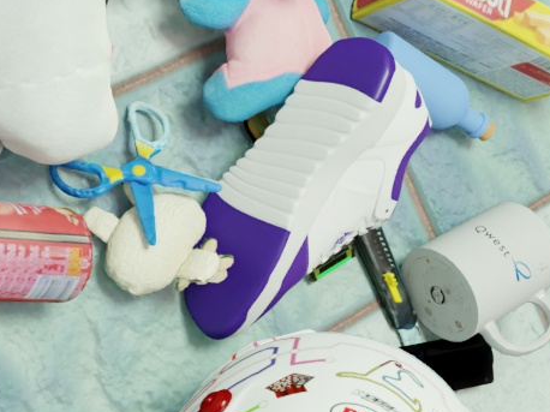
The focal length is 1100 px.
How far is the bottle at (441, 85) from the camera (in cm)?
92.2
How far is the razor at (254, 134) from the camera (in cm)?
87.2
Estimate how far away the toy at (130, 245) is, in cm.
79.9
